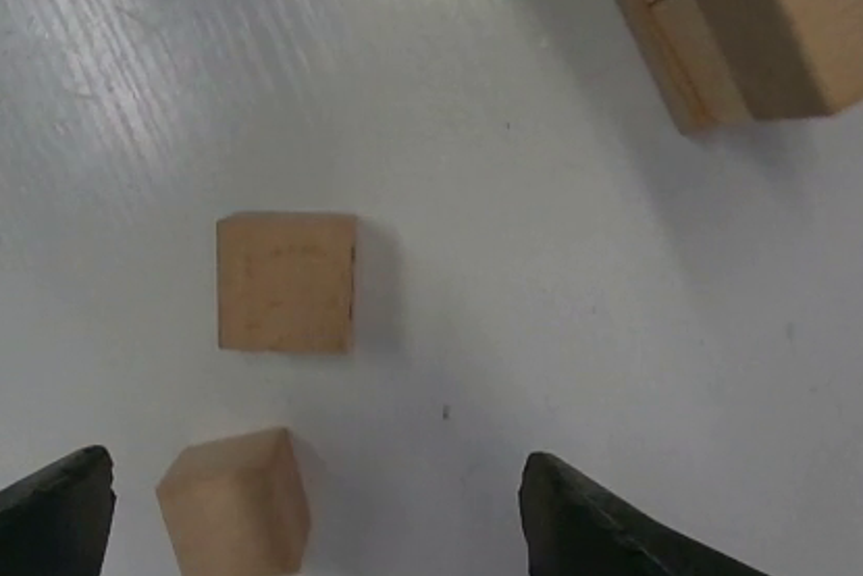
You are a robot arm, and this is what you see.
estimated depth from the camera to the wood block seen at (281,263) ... 182 millimetres
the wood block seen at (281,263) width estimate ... 30 millimetres
